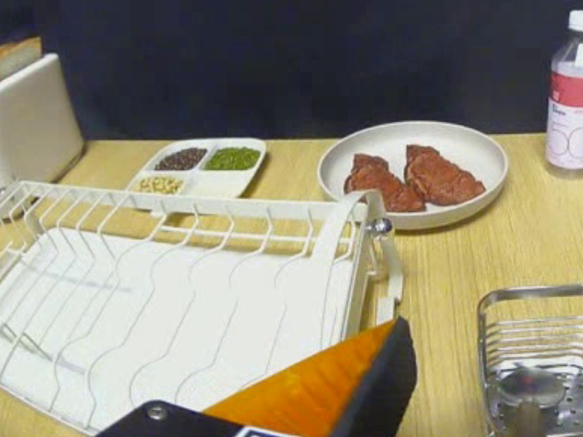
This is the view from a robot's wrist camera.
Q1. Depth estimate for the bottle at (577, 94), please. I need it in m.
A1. 0.38

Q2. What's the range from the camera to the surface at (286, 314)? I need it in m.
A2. 0.36

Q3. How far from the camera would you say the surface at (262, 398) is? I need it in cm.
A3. 12

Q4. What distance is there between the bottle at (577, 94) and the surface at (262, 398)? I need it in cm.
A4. 42

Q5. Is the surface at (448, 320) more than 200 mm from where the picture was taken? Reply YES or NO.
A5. YES.

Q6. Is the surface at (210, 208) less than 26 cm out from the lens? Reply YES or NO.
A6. NO.

